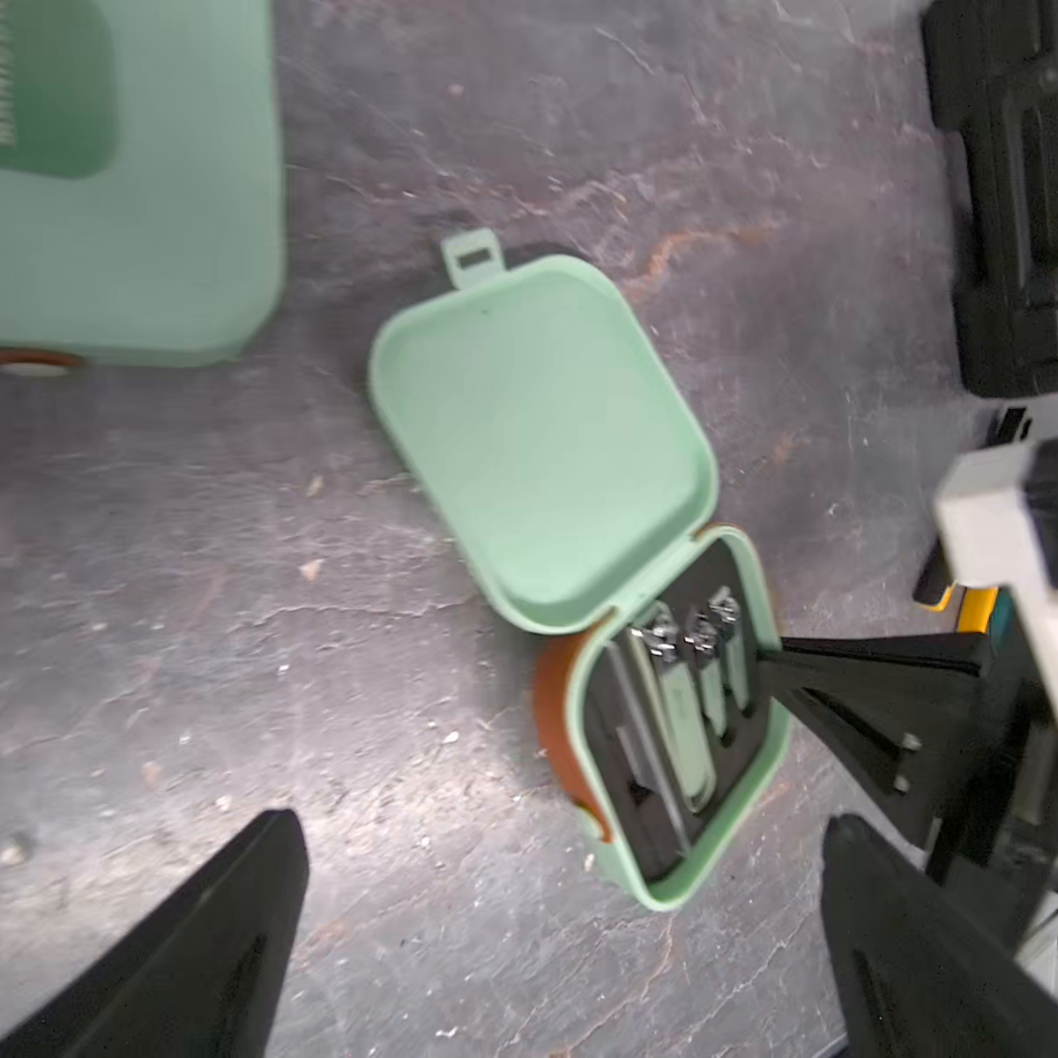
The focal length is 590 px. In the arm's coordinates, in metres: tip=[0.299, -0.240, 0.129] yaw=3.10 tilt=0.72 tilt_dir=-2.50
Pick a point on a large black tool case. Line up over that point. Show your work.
Large black tool case: pixel (1040, 71)
Going straight down, the gripper lands at: (354, 666)
Gap right in the image ≈ 0.350 m
Gap up in the image ≈ 0.265 m
Image right, in the arm's axes = (cos(yaw), sin(yaw)) = (cos(3.10), sin(3.10)) = (-0.999, 0.042)
Image up, in the arm's axes = (-sin(yaw), cos(yaw)) = (-0.042, -0.999)
Move = gap right × image right + gap up × image up = 0.350 × (-0.999, 0.042) + 0.265 × (-0.042, -0.999) = (-0.361, -0.250) m
Goal = tip + move = (0.299, -0.240) + (-0.361, -0.250) = (-0.062, -0.490) m
Distance to move = √((-0.361)² + (-0.250)²) = 0.439 m
Already lined up (within 0.02 m)? 0.439 ≥ 0.02, so no
